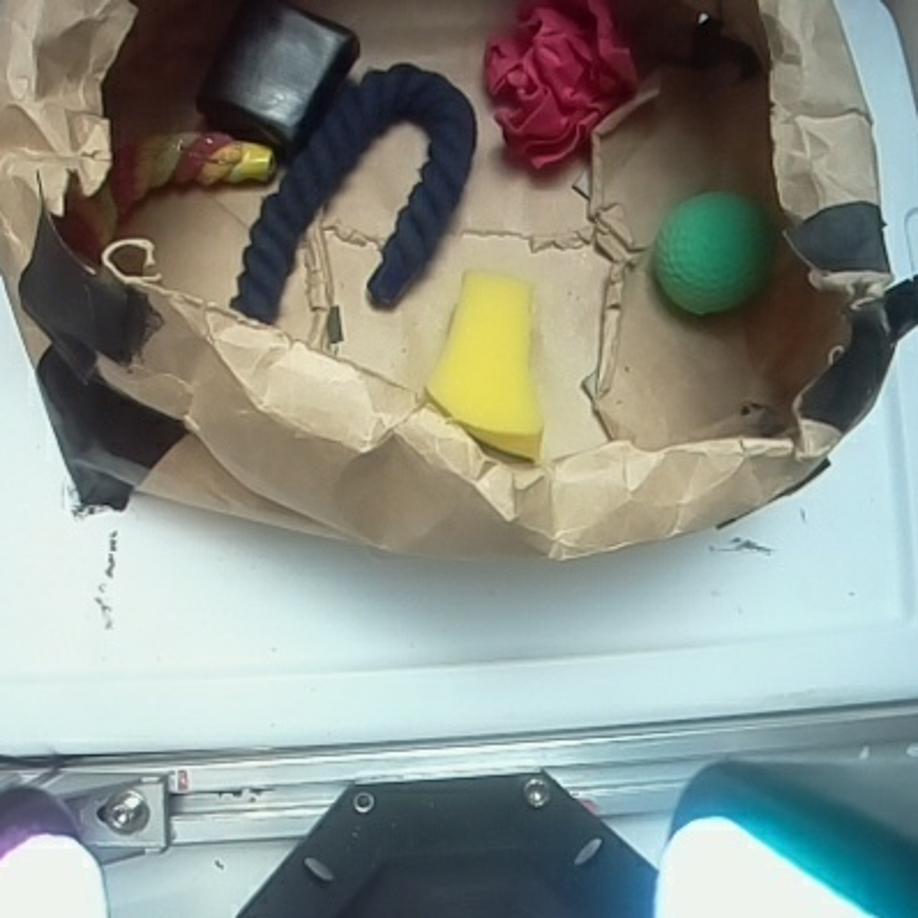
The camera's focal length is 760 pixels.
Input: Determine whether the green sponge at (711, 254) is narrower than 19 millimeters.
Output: Nope
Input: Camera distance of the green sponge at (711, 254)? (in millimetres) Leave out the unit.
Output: 252
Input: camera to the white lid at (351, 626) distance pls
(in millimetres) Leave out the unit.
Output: 278
